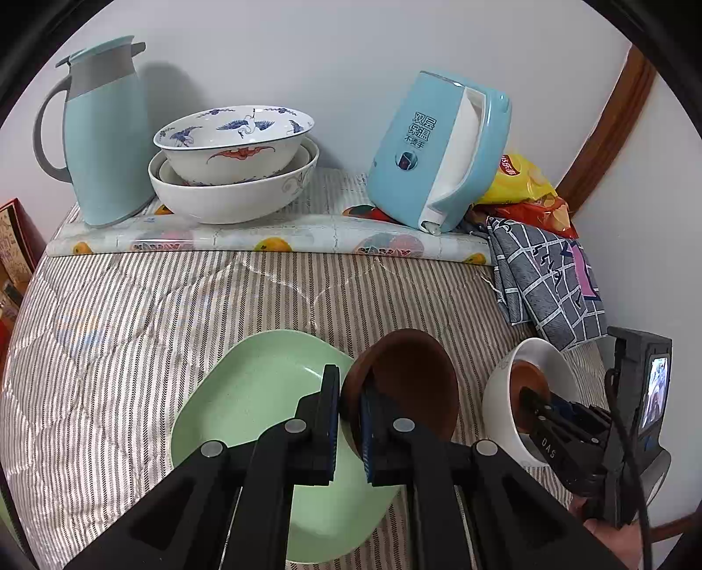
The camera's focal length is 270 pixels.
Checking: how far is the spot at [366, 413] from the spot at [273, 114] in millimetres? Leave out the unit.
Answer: 358
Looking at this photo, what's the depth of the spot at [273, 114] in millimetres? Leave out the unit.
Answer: 278
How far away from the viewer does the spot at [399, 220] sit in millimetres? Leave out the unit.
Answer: 323
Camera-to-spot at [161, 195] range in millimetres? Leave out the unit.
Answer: 196
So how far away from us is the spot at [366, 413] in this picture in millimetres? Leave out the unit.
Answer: 85
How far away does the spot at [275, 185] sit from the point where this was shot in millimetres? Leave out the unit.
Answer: 214
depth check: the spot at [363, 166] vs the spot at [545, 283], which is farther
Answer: spot at [363, 166]
